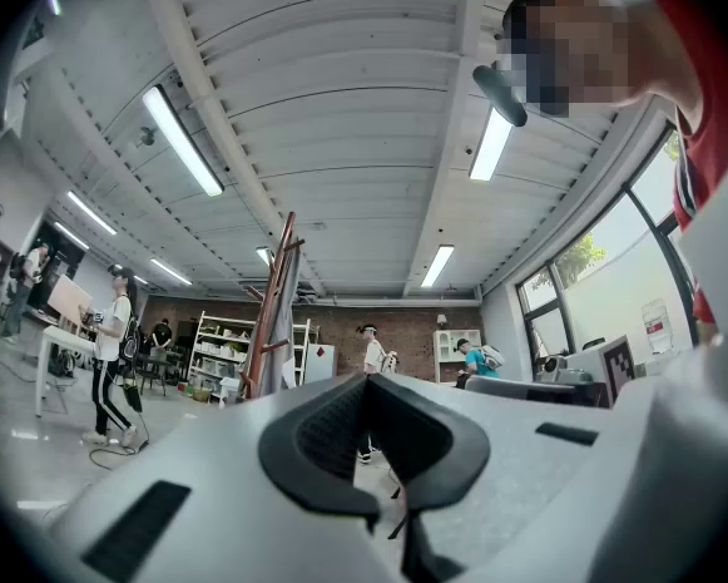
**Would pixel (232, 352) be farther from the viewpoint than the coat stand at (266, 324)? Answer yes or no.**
yes

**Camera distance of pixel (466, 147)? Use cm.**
around 131.1 cm

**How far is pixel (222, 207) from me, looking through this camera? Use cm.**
around 203.2 cm

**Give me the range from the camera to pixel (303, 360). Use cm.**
around 308.6 cm

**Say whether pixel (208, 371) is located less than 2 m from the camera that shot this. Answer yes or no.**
no

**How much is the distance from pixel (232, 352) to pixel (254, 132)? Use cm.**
around 378.6 cm

